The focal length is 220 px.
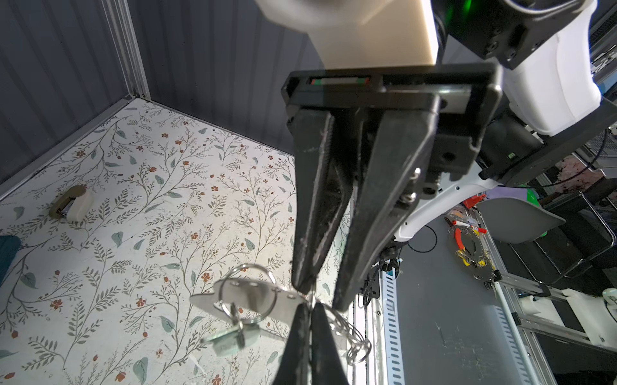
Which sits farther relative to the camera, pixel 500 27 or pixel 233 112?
pixel 233 112

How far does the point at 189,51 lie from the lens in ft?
1.916

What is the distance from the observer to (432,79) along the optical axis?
0.095m

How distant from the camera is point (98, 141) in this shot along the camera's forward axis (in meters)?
0.526

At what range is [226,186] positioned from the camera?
1.879 ft

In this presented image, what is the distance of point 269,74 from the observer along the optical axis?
59.4 cm

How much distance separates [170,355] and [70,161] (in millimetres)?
452

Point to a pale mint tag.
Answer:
(230,339)

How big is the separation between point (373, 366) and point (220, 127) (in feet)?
2.349

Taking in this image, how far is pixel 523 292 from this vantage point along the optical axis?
27.61 inches

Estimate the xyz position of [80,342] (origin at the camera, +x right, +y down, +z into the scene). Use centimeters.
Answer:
(-35.0, 21.5, 33.1)

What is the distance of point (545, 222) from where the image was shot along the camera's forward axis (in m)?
0.851

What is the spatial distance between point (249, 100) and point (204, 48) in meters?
0.159

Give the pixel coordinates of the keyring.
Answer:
(254, 296)

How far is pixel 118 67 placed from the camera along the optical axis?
603mm

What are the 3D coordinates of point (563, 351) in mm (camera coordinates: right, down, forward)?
(726, 424, 614)

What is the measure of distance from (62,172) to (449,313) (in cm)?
96.3

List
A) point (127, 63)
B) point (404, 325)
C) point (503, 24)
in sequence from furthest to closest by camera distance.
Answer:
point (127, 63)
point (404, 325)
point (503, 24)

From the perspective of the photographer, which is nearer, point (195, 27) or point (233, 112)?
point (195, 27)
